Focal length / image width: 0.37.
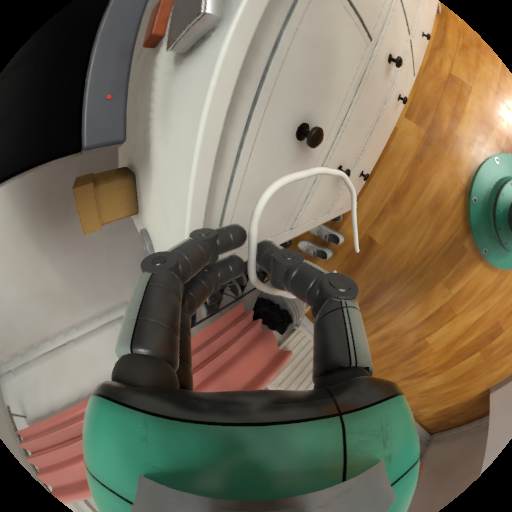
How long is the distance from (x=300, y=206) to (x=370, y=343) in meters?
1.215

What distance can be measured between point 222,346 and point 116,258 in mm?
744

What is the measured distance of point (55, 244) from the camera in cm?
46.4

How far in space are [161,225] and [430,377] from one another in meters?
1.725

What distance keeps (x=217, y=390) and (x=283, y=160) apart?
0.969 metres

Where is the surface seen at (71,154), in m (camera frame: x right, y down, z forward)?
(-0.164, -0.090, 0.092)

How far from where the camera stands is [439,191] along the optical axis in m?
0.546

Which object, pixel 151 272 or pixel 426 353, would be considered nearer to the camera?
pixel 151 272

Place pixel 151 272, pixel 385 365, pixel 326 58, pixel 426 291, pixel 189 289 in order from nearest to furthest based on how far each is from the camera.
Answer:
pixel 151 272
pixel 189 289
pixel 326 58
pixel 426 291
pixel 385 365

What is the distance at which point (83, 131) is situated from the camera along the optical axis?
0.296 ft

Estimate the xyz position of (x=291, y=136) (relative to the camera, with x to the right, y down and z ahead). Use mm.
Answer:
(48, -162, 219)

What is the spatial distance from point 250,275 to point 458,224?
1.047m

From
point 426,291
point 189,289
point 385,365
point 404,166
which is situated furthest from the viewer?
point 385,365

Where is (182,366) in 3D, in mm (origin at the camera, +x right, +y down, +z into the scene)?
(-27, 41, 59)

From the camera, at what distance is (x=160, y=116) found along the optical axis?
0.155 metres

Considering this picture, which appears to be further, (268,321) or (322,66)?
(268,321)

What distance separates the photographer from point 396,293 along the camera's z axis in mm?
863

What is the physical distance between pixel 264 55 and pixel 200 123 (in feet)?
0.337

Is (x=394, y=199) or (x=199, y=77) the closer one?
(x=199, y=77)

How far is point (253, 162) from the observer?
0.212 metres

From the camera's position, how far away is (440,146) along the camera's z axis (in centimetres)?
45.7

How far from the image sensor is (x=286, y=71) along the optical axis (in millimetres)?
132

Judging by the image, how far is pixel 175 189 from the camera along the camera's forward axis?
0.572ft
